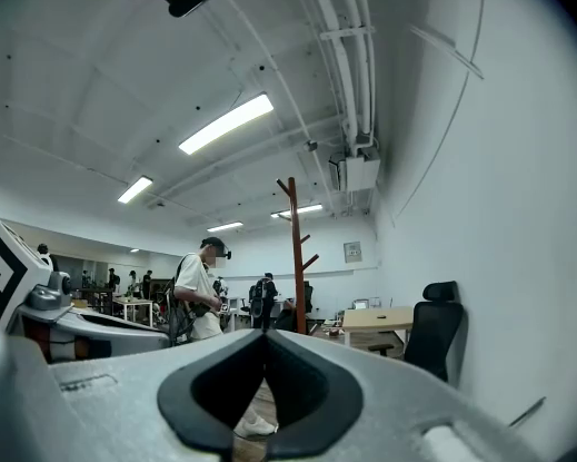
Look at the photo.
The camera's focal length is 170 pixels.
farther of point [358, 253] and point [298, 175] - point [358, 253]
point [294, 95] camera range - 2.01 m
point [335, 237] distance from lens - 4.87 m
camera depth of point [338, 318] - 4.08 m
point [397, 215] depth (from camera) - 2.54 m
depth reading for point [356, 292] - 4.34 m
